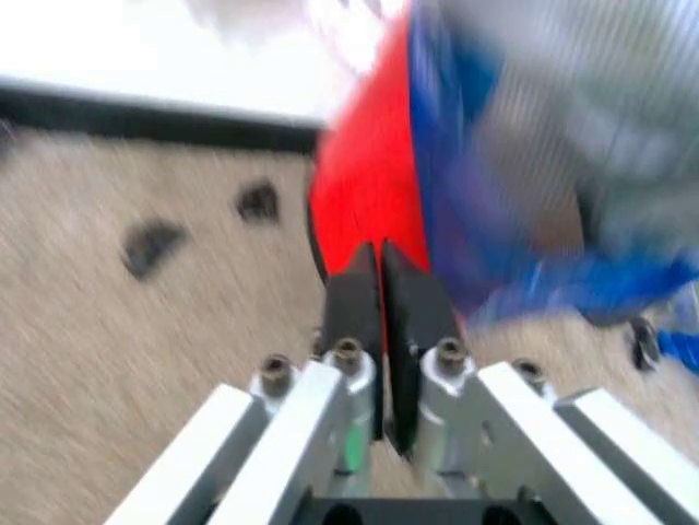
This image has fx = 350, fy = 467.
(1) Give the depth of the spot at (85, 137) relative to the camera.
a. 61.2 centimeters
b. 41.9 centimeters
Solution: b.
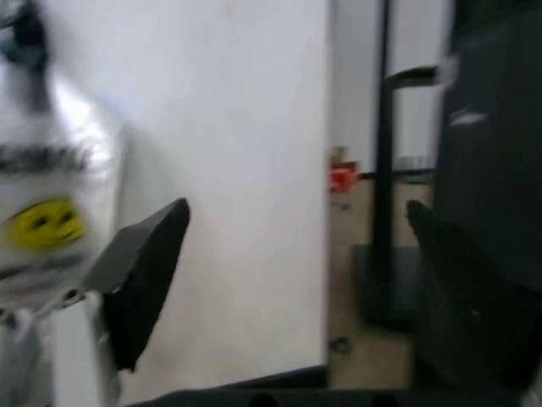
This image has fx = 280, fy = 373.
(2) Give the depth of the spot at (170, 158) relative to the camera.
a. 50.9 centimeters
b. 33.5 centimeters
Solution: a.
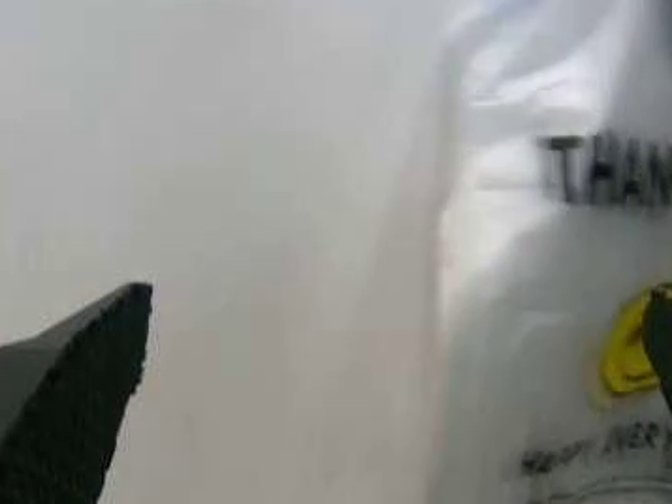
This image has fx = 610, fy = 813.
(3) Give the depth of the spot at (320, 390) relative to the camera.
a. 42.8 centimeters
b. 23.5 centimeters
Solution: a.
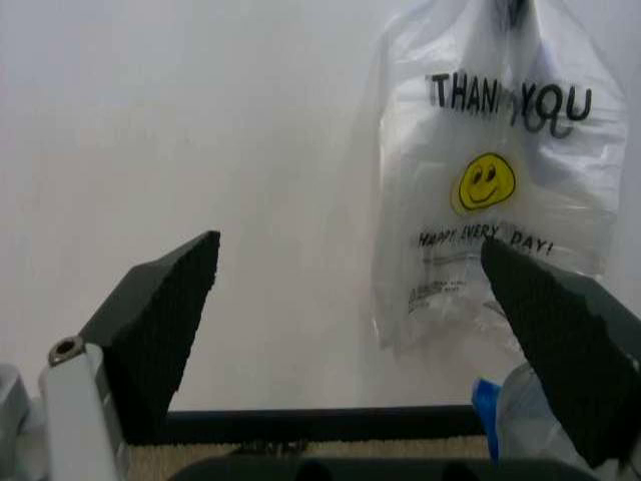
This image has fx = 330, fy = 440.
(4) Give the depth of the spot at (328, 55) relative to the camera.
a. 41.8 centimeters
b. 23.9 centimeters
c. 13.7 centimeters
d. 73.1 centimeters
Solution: a.
